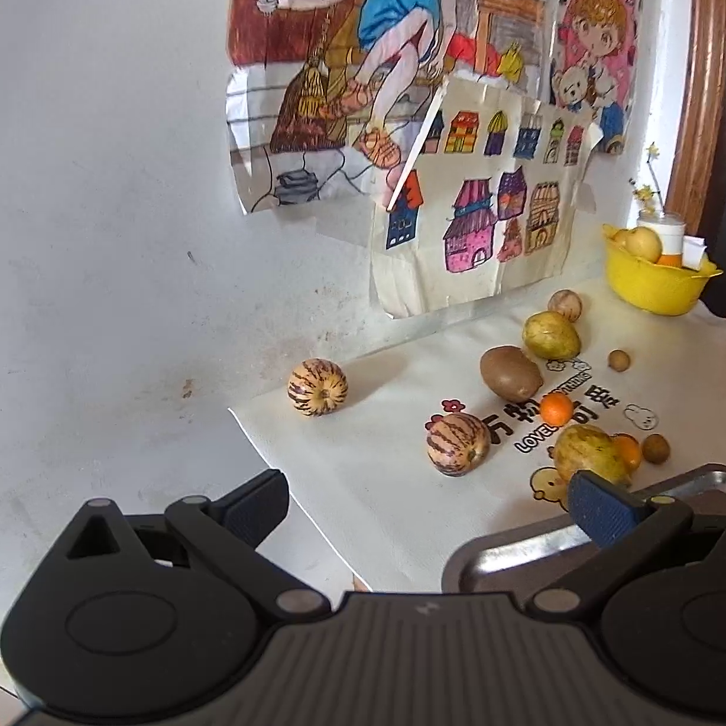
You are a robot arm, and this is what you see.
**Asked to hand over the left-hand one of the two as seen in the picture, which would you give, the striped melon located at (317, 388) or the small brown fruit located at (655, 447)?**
the striped melon

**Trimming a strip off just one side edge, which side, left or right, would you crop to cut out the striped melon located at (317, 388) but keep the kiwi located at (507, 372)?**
left

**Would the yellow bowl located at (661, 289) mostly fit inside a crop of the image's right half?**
yes

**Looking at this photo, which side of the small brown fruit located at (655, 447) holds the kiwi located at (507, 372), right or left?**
left

